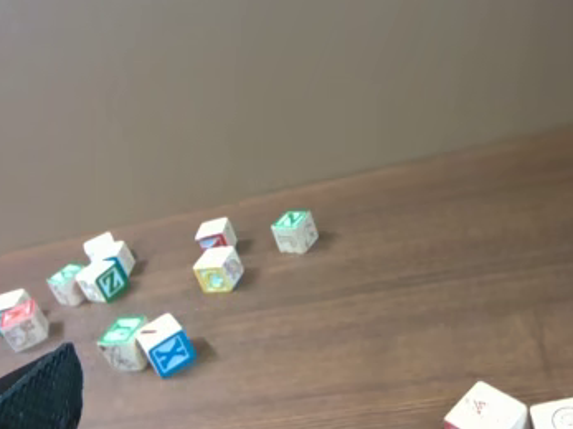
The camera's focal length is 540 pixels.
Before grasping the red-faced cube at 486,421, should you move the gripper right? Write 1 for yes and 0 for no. 1
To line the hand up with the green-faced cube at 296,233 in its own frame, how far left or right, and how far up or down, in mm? It's 43 mm left and 178 mm down.
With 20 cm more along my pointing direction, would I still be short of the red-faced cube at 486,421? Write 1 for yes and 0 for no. 0
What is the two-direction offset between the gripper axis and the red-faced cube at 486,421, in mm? It's 70 mm right and 142 mm down in the gripper's frame.
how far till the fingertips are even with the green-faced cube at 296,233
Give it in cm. Close to 36.2 cm.
